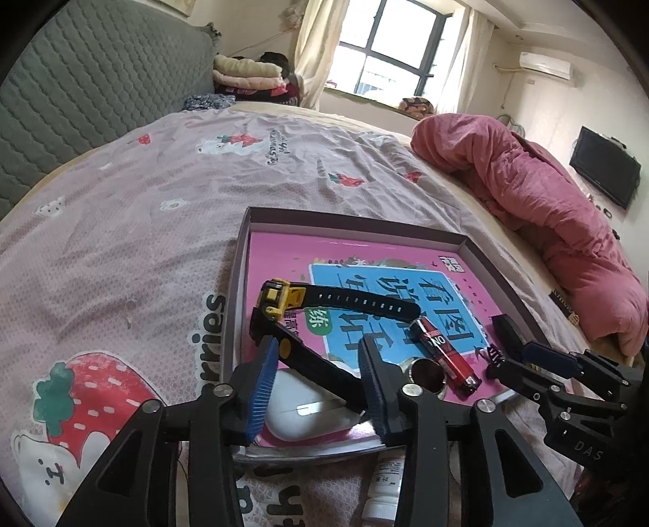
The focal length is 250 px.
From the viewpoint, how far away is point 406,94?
8.968 feet

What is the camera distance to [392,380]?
8.1 cm

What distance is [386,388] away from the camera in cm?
7.7

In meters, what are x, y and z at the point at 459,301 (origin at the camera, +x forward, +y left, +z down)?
(0.246, -0.154, 0.026)

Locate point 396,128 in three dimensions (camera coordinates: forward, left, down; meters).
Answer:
(2.518, -0.909, -1.791)

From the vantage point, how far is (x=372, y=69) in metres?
2.476

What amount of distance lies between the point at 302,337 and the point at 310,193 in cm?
25.1

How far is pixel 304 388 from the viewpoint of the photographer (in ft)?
0.410

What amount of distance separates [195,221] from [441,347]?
269 millimetres

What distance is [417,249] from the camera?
30.8cm

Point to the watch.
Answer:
(331, 298)

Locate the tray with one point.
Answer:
[243, 259]

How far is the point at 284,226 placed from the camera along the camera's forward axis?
0.261m

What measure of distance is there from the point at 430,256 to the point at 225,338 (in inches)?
10.54

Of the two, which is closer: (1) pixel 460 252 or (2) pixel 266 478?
(2) pixel 266 478

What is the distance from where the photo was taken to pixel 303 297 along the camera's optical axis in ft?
0.604

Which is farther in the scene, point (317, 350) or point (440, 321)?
point (440, 321)

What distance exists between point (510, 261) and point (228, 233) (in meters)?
0.452

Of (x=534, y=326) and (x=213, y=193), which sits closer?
(x=534, y=326)
